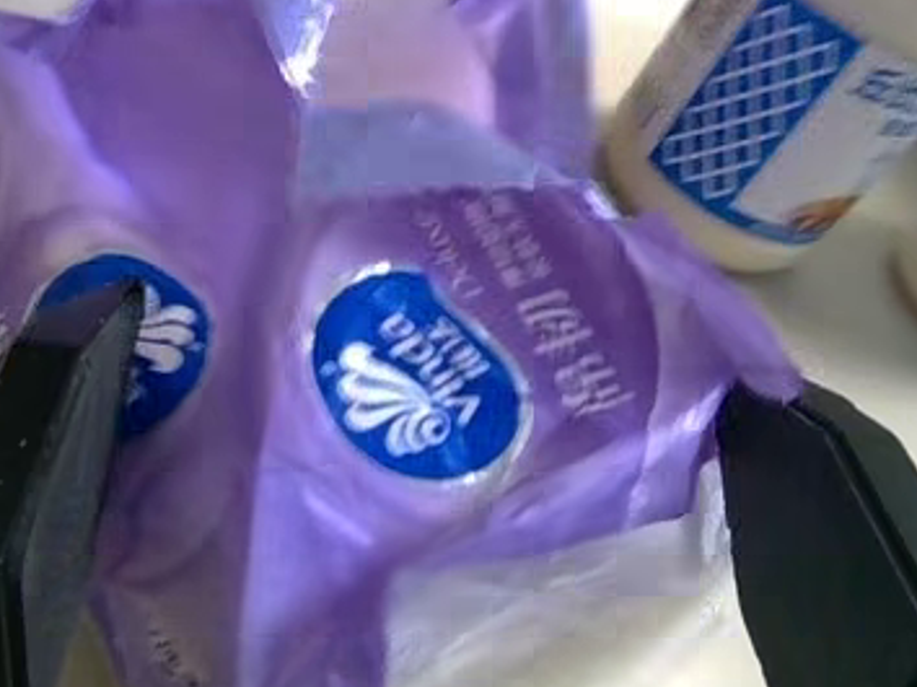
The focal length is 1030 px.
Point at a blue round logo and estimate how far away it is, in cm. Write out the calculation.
Position in the image: (415, 387)
Edges: (330, 302), (493, 465)
Apparent size = sqrt((493 - 330)^2 + (465 - 302)^2) = 231 px
Real size ≈ 2.3 cm
Distance = focal length * real size / apparent size = 1030 * 2.3 / 231 = 10.3 cm
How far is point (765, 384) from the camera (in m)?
0.10
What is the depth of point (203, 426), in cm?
10.4
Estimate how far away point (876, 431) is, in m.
0.09
